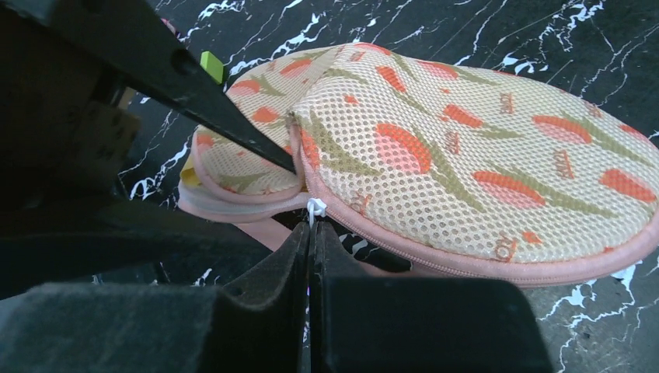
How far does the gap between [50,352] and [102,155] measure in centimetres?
13.0

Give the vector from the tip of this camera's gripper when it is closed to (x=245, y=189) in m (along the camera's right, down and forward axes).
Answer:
(-0.032, -0.017, 0.012)

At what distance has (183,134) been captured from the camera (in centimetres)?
36.1

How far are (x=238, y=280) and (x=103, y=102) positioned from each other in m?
0.089

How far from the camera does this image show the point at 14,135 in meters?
0.091

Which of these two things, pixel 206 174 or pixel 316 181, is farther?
pixel 206 174

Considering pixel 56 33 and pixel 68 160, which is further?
pixel 68 160

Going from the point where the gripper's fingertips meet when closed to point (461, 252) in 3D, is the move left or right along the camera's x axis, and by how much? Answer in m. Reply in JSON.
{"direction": "right", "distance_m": 0.055}

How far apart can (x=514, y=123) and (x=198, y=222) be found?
0.168 metres

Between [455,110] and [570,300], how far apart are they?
13.5 centimetres

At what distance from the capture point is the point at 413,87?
0.609 ft

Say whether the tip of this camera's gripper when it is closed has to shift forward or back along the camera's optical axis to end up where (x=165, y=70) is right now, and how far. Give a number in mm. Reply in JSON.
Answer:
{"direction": "back", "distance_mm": 45}

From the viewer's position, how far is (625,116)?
214 millimetres

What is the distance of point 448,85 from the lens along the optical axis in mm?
199

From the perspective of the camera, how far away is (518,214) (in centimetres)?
12.9

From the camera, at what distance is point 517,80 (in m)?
0.206

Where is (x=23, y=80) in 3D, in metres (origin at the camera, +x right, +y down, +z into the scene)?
(-0.079, -0.028, 0.086)

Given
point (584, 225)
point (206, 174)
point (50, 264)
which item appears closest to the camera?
point (50, 264)

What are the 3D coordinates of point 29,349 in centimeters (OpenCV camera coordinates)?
(-2.7, 1.4, 3.0)

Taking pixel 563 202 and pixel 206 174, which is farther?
pixel 206 174

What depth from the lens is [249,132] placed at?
0.451ft

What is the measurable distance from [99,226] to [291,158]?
8.0cm

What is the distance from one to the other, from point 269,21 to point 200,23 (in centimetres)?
10.0

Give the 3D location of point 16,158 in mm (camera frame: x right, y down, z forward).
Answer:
(-91, -9, 97)

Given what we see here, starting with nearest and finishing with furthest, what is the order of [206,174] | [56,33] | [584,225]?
[56,33], [584,225], [206,174]

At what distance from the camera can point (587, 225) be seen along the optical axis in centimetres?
13.2

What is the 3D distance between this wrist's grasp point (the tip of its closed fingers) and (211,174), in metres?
0.059
